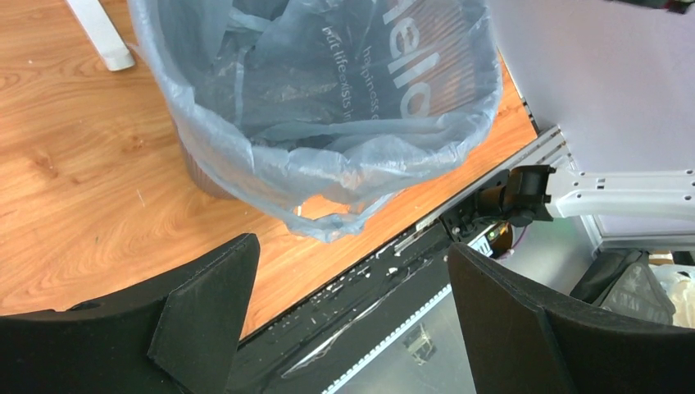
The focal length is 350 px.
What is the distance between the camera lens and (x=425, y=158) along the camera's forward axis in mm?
231

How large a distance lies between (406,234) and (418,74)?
301 mm

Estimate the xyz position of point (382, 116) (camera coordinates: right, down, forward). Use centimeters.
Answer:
(3.0, -8.9, 37.8)

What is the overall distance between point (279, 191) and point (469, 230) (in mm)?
499

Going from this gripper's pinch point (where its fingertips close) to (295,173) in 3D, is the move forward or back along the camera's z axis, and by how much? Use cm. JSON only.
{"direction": "forward", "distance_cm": 4.1}

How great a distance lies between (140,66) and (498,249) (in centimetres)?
63.8

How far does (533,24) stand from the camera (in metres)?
0.739

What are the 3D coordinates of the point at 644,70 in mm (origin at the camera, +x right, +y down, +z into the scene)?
(522, -234, 627)

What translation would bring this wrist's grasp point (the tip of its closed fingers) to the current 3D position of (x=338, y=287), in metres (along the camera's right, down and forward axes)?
(-0.022, 0.108, 0.366)

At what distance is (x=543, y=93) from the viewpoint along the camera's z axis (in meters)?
0.789

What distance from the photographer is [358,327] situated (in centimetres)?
51.8

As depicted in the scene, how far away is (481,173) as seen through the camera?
0.673 metres

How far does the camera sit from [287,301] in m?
0.479

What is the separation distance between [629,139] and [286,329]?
73.9cm

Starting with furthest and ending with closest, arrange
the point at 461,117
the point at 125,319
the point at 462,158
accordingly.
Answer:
the point at 461,117 > the point at 462,158 > the point at 125,319

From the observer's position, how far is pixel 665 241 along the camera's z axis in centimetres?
70.4

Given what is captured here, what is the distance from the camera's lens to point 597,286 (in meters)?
0.712

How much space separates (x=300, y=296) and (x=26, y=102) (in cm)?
38.6

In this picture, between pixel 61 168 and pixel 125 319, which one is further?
pixel 61 168

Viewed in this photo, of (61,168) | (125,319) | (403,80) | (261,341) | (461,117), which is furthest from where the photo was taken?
(261,341)

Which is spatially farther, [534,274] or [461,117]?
[534,274]

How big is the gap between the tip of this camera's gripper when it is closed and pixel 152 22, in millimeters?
145

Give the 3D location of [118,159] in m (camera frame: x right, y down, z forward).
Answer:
(-0.277, -0.048, 0.412)

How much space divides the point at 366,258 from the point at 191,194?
0.869 feet

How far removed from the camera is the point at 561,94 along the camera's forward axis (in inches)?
29.96

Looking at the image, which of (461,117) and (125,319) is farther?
(461,117)

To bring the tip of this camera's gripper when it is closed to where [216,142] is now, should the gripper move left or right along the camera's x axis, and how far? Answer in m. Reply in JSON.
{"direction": "left", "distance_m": 0.068}
